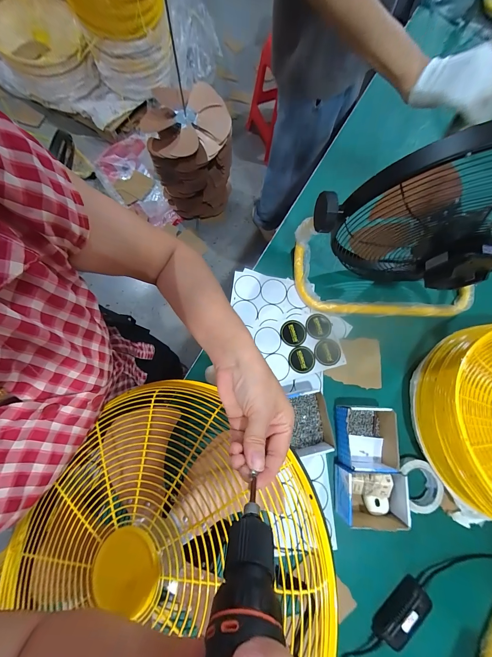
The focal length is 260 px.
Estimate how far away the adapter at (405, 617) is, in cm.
55.3
